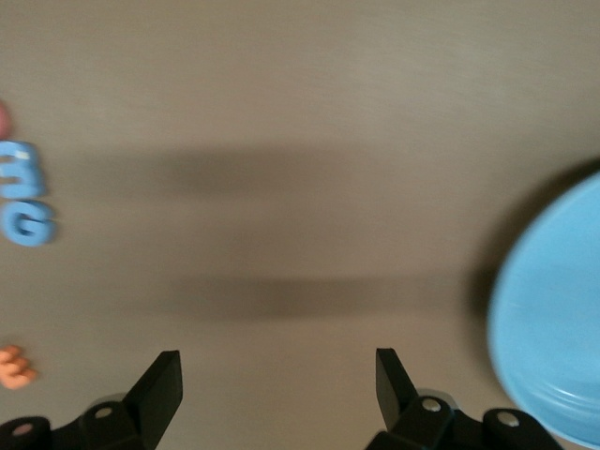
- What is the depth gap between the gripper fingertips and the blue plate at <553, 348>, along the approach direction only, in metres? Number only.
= 0.073
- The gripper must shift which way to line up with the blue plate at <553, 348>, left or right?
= right
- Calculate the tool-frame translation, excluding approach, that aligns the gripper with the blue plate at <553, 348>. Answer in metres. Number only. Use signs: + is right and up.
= 0.180, -0.031
